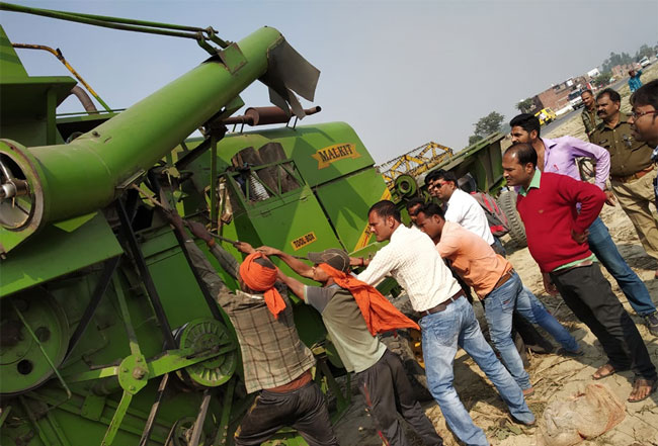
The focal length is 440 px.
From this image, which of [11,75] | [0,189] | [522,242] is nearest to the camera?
[0,189]

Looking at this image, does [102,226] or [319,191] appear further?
[319,191]

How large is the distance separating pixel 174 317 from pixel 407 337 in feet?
8.72

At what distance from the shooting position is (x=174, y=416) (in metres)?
3.59

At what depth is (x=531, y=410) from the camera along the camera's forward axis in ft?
12.7

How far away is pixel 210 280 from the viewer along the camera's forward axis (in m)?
3.64

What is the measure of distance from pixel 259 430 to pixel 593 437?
2.47 m

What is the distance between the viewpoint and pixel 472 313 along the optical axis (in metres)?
3.61

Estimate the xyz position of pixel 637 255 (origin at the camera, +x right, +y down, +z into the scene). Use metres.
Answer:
(4.12, 0.43, 5.93)

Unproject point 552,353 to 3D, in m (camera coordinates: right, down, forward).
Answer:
(2.33, 1.36, 4.63)

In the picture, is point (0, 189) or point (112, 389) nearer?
point (0, 189)

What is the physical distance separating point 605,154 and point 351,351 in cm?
336

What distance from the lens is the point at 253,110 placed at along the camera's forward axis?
518cm

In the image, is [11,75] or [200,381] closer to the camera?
[11,75]

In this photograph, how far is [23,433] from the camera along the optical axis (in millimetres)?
2850

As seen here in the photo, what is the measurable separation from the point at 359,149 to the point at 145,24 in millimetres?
3448

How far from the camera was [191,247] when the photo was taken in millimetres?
3727

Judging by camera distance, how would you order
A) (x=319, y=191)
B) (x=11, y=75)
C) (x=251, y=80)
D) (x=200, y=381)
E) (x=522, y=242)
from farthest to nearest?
(x=522, y=242) > (x=319, y=191) > (x=251, y=80) > (x=200, y=381) > (x=11, y=75)

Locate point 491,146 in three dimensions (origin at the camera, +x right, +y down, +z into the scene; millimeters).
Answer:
(3454, -1636, 9445)

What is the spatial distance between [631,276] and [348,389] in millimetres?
2923

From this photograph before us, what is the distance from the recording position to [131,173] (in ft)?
9.87

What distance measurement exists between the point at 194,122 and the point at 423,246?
2079 millimetres

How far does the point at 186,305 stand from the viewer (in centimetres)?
385
